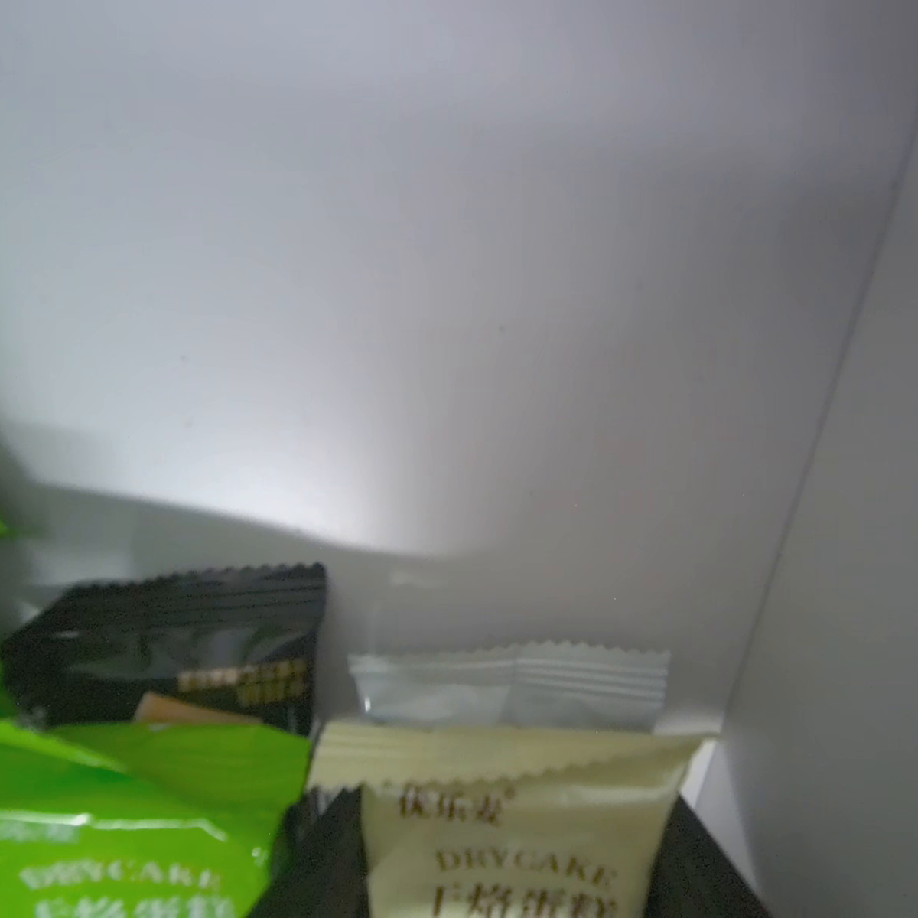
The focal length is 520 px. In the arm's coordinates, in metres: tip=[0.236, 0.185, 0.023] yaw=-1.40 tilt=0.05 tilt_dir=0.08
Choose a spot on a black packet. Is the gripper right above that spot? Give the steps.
Black packet: at (207, 639)
Going straight down, the gripper lands at: (514, 735)
Gap right in the picture ≈ -0.051 m
Gap up in the picture ≈ 0.028 m
Picture right, in the arm's axes = (cos(yaw), sin(yaw)) = (cos(-1.40), sin(-1.40)) = (0.170, -0.985)
Picture up, in the arm's axes = (-sin(yaw), cos(yaw)) = (0.985, 0.170)
Move = gap right * picture right + gap up * picture up = -0.051 * (0.170, -0.985) + 0.028 * (0.985, 0.170) = (0.019, 0.055) m
New position = tip + move = (0.236, 0.185) + (0.019, 0.055) = (0.255, 0.240) m
Distance to move = sqrt(0.019^2 + 0.055^2) = 0.058 m
Lined up (within 0.02 m)? 0.058 >= 0.02, so no
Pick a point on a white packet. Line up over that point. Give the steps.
White packet: at (579, 686)
Going straight down, the gripper lands at: (514, 735)
Gap right in the picture ≈ 0.011 m
Gap up in the picture ≈ 0.013 m
Picture right, in the arm's axes = (cos(yaw), sin(yaw)) = (cos(-1.40), sin(-1.40)) = (0.170, -0.985)
Picture up, in the arm's axes = (-sin(yaw), cos(yaw)) = (0.985, 0.170)
Move = gap right * picture right + gap up * picture up = 0.011 * (0.170, -0.985) + 0.013 * (0.985, 0.170) = (0.015, -0.009) m
New position = tip + move = (0.236, 0.185) + (0.015, -0.009) = (0.251, 0.176) m
Distance to move = sqrt(0.015^2 + (-0.009)^2) = 0.017 m
Lined up already (within 0.02 m)? 0.017 < 0.02, so yes
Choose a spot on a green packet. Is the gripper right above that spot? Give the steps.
Green packet: at (105, 820)
Going straight down, the gripper lands at: (514, 735)
Gap right in the picture ≈ -0.055 m
Gap up in the picture ≈ 0.018 m, ignoring height (the point only appears below the landing spot because of the viewpoint)
Picture right, in the arm's axes = (cos(yaw), sin(yaw)) = (cos(-1.40), sin(-1.40)) = (0.170, -0.985)
Picture up, in the arm's axes = (-sin(yaw), cos(yaw)) = (0.985, 0.170)
Move = gap right * picture right + gap up * picture up = -0.055 * (0.170, -0.985) + 0.018 * (0.985, 0.170) = (0.008, 0.057) m
New position = tip + move = (0.236, 0.185) + (0.008, 0.057) = (0.244, 0.242) m
Distance to move = sqrt(0.008^2 + 0.057^2) = 0.058 m
Lined up (within 0.02 m)? 0.058 >= 0.02, so no
